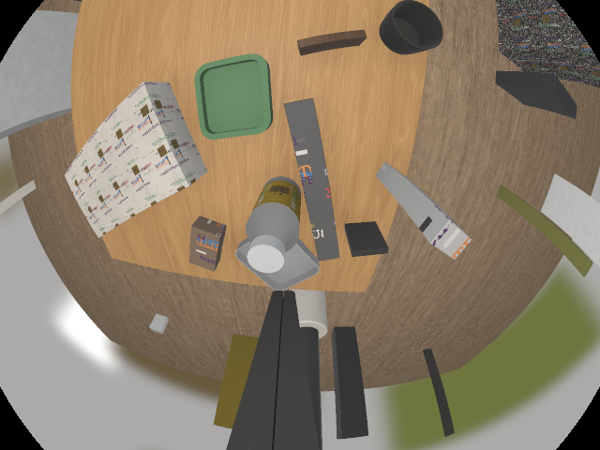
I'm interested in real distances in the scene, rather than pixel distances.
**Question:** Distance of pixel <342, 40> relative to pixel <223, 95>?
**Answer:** Around 14.2 cm

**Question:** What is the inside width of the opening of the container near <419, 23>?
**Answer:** Around 5.5 cm

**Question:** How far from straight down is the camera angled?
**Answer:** Around 32 degrees

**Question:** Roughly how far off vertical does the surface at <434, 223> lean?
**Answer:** Around 0 degrees

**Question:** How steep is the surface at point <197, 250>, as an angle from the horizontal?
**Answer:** Around 0 degrees

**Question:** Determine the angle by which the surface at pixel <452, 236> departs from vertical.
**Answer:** Around 90 degrees

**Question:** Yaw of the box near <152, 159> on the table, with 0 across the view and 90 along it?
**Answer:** Around 19 degrees

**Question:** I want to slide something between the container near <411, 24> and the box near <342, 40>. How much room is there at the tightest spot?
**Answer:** Around 2.6 cm

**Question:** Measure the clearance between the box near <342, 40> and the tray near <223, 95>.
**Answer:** Around 3.7 cm

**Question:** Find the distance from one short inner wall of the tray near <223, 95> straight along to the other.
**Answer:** Around 8.0 cm

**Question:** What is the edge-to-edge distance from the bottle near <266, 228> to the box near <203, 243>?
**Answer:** Around 7.1 cm

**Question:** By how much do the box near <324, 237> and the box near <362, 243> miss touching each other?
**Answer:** Around 1.5 cm

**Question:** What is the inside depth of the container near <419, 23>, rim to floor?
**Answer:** Around 4.8 cm

